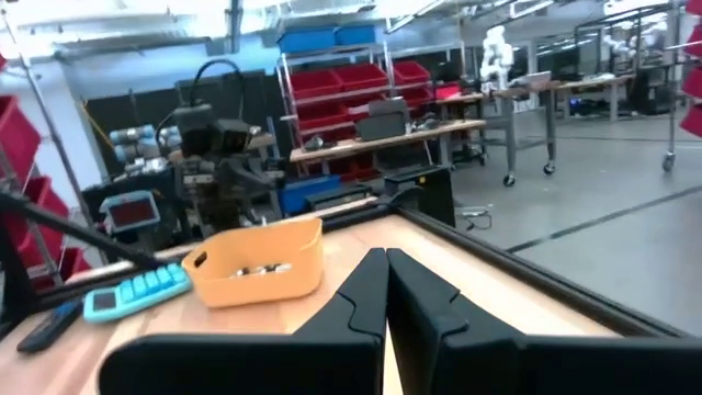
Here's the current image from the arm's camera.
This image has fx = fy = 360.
Input: between the spot at (443, 60) and the spot at (350, 63) which is further from camera
Output: The spot at (443, 60).
Input: please estimate depth for the spot at (611, 270)
(Unit: cm)
Output: 173 cm.
Input: Could you estimate how far the spot at (636, 243) is from the camera, in cm?
Output: 193 cm.
Input: Depth to the spot at (248, 272), please. (Unit: cm)
Output: 60 cm.
Input: Assess if the spot at (331, 71) is at a larger distance from the camera than the spot at (395, 239). (Y/N)
Output: Y.
